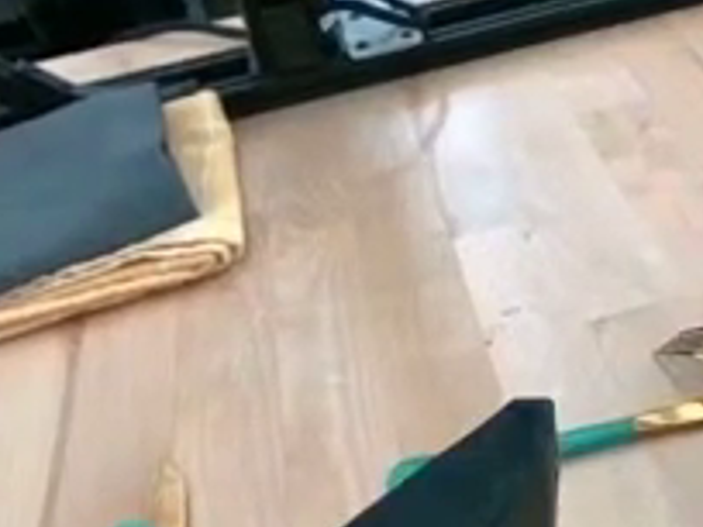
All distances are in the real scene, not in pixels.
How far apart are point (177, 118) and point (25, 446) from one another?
265 millimetres

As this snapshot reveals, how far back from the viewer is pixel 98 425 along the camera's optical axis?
530mm

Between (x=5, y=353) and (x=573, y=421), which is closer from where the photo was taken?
(x=573, y=421)

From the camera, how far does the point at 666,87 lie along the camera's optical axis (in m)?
0.658

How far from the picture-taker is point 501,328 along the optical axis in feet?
1.659

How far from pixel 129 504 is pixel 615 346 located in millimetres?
207

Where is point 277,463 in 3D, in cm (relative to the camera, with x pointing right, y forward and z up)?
(-2.7, 47.3, -8.1)

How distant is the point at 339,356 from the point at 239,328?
2.48 inches

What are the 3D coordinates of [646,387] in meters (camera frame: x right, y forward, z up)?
(0.121, 0.447, -0.052)

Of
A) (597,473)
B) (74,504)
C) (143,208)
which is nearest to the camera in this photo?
(597,473)

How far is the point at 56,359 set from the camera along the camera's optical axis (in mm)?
582

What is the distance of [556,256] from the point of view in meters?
0.543

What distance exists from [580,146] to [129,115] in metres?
0.263

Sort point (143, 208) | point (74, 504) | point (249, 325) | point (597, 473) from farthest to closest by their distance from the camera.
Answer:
point (143, 208)
point (249, 325)
point (74, 504)
point (597, 473)

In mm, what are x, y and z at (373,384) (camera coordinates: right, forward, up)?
(12, 498, -53)

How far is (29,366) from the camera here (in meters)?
0.586

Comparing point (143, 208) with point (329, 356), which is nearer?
point (329, 356)

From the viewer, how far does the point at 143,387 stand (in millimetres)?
543

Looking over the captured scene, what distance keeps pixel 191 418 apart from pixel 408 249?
0.457 ft

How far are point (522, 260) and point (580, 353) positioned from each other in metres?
0.085

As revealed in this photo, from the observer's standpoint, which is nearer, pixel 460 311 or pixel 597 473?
pixel 597 473

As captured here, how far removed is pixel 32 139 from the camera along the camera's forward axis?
703 mm

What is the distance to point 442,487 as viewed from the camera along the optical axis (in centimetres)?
8.2
